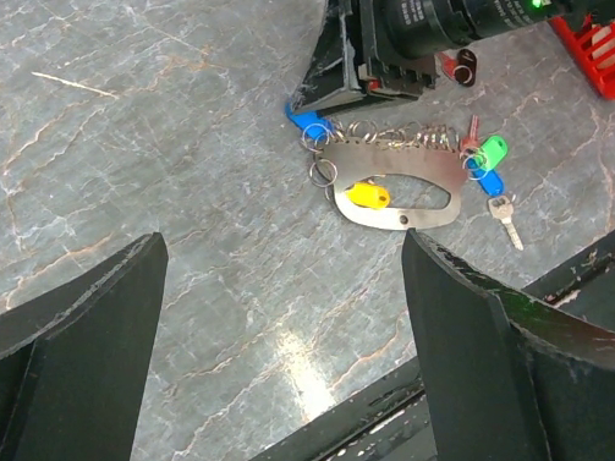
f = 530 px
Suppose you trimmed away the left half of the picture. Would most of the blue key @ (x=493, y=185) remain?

yes

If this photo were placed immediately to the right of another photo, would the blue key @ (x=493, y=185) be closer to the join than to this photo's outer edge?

no

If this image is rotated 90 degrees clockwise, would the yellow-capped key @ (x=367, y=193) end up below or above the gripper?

below

